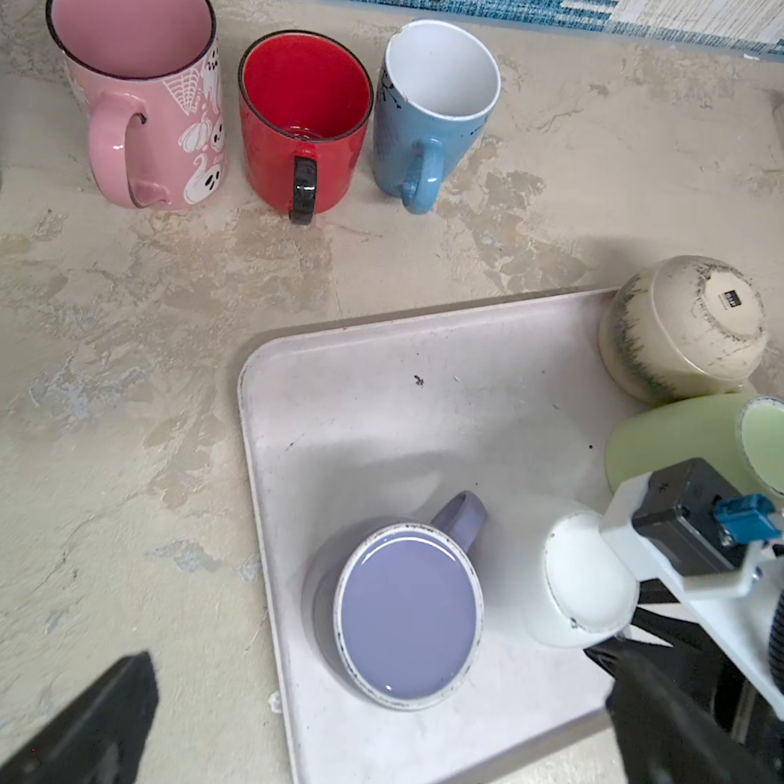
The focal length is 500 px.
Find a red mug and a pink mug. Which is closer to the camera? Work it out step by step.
Red mug: at (304, 84), depth ~ 37.3 cm
Pink mug: at (130, 16), depth ~ 31.1 cm
Depths: 31.1 < 37.3
Closer: pink mug
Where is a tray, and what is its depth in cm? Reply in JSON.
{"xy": [394, 414], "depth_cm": 35.5}
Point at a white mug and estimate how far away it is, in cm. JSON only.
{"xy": [558, 589], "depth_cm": 23.8}
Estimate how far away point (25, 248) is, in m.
0.339
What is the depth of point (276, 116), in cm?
39.1
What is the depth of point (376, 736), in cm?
28.8
